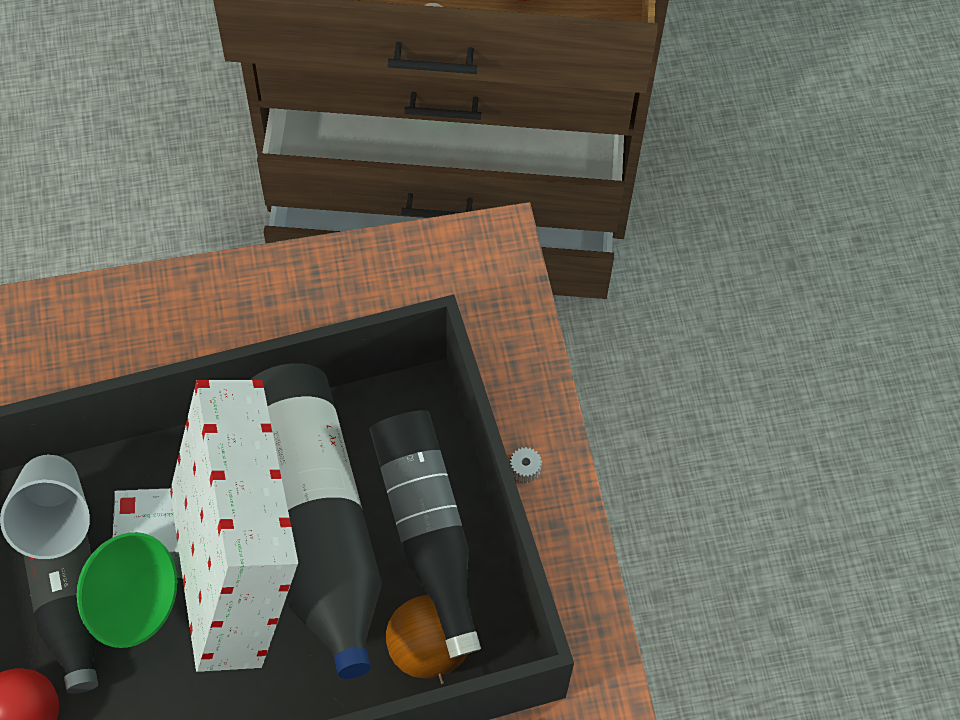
distance from the cup seen at (45,509) to the bottle seen at (323,516) is roughly thirty centimetres
The straight-line distance between pixel (148,636) and pixel (256,662) is thirteen centimetres.
Between the box seen at (231,525) and the bowl seen at (127,589), the distance is twenty-four centimetres.
The distance between the lens and the box seen at (231,525) is one hundred forty-one centimetres.
Measured from the camera, the bowl seen at (127,589) is one hundred fifty-nine centimetres away.
The photo places the cup seen at (45,509) at a depth of one hundred sixty-one centimetres.
The distance between the lens and the bottle seen at (323,516) is one hundred fifty-two centimetres.
Pixel (660,411) has a depth from the camera of two hundred fifty-two centimetres.
